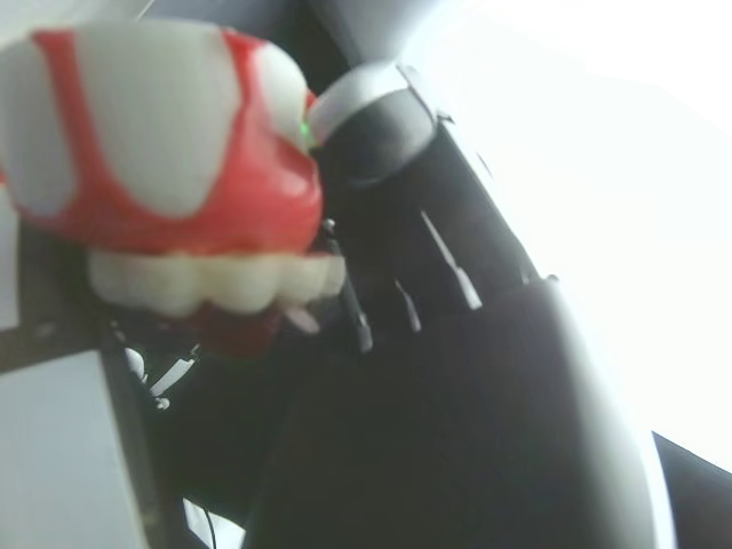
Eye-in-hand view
pixel (493, 64) depth estimate (millimeters): 330
pixel (478, 26) camera distance (millimeters): 316
pixel (541, 30) depth estimate (millimeters): 283
pixel (492, 102) z-depth (millimeters): 357
pixel (383, 22) depth (from camera) (millimeters): 385
